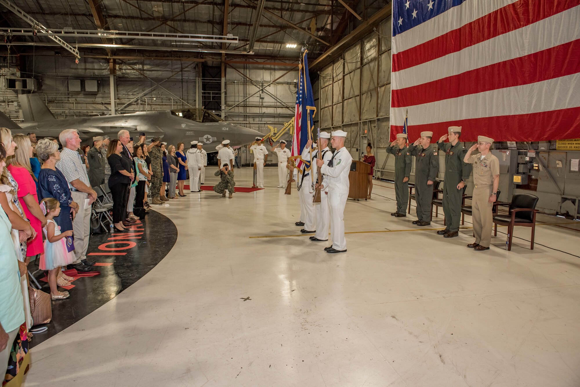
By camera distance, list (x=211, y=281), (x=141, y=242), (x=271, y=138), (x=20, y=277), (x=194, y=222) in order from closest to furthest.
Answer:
1. (x=20, y=277)
2. (x=211, y=281)
3. (x=141, y=242)
4. (x=194, y=222)
5. (x=271, y=138)

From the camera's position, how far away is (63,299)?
3281 mm

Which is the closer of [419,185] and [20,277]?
[20,277]

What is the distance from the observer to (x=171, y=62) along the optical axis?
902 inches

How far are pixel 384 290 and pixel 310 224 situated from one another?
8.23ft

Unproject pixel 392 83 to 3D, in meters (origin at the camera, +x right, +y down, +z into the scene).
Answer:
(2.63, -2.82, 8.80)

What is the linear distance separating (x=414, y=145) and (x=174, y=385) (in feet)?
21.9

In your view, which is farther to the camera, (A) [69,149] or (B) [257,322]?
(A) [69,149]

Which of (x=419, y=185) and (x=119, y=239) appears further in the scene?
(x=419, y=185)

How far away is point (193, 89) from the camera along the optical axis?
77.2ft

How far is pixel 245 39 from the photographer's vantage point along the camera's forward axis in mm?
20672

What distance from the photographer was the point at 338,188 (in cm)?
477

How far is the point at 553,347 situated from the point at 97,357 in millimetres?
3289

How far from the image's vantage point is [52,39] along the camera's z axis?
19.9 meters

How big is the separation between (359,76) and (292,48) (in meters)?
6.73

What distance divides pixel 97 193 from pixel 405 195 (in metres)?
6.12

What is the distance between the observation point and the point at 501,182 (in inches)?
345

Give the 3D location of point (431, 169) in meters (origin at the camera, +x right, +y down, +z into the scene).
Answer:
(2.64, -0.45, 6.43)

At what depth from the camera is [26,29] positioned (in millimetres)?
13445

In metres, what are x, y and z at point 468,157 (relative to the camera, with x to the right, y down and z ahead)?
(2.78, -0.56, 5.38)

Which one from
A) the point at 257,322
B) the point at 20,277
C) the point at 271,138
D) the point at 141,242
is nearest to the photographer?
the point at 20,277

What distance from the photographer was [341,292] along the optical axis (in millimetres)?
3469

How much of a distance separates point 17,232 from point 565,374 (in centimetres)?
354
